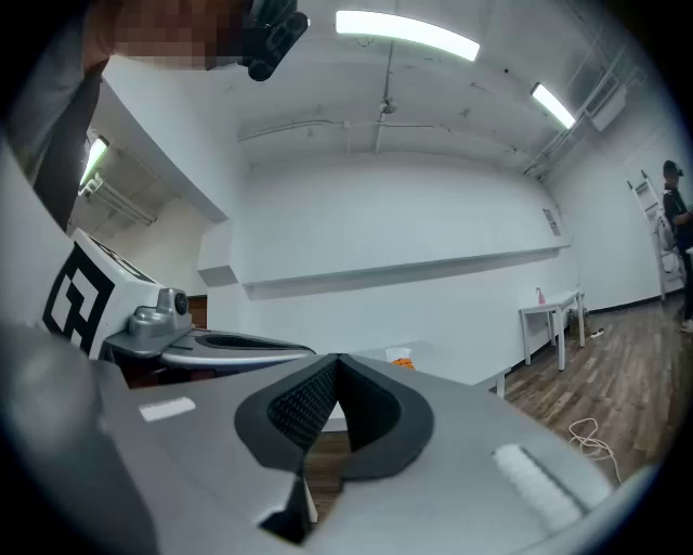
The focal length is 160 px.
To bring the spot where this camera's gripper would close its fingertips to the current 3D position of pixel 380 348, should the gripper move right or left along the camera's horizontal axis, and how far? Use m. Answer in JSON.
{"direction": "right", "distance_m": 0.344}

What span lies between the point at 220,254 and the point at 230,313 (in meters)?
0.579

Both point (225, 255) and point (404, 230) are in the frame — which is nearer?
point (225, 255)

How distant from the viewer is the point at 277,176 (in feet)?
5.925

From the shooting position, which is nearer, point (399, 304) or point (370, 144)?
point (399, 304)

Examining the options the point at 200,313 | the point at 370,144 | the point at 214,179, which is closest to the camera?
the point at 214,179

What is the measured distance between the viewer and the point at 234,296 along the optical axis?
140.5cm

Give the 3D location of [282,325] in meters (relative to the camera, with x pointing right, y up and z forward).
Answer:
(-0.616, -0.495, 1.516)

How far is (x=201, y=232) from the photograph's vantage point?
1.682 meters

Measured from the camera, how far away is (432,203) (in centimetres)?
170.1

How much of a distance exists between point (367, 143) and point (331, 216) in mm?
1199

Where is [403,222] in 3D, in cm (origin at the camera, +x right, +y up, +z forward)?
(61.4, 55.2, 162.3)

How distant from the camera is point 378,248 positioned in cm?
154.5

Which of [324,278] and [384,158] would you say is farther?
[384,158]

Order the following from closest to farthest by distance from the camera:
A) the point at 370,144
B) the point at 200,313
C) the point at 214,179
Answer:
1. the point at 214,179
2. the point at 200,313
3. the point at 370,144

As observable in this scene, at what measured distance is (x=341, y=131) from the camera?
1.617m

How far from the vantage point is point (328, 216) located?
5.376 ft

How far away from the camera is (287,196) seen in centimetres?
171.4

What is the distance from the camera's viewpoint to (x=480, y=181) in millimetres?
1849

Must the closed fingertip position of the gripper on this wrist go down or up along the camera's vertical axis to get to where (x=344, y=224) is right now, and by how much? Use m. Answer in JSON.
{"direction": "up", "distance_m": 0.562}

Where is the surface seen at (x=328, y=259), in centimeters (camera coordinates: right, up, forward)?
(-15.1, 14.7, 151.8)

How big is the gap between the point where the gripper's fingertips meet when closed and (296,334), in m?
1.552

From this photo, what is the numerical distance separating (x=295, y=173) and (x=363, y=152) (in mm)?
965

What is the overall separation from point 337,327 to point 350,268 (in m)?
0.576

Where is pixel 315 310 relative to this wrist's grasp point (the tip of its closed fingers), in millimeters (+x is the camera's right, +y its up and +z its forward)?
(-275, -288, 1446)

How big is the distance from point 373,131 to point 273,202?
1503 millimetres

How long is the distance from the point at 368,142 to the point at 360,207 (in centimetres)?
102.7
